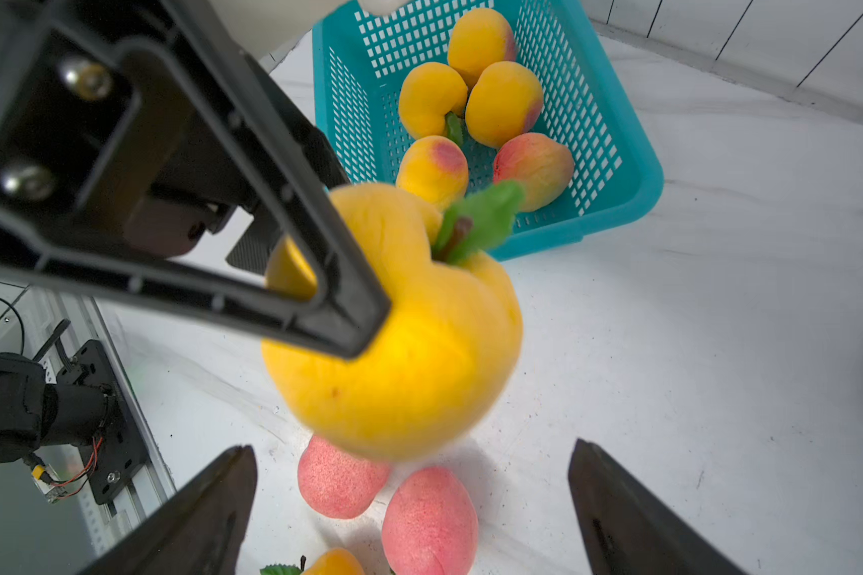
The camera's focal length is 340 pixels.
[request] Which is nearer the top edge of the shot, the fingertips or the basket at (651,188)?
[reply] the basket at (651,188)
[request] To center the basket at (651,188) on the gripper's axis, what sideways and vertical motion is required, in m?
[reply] right: 0.17 and up: 0.03
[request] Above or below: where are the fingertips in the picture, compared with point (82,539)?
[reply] above
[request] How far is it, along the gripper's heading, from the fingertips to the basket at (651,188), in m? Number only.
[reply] 0.17
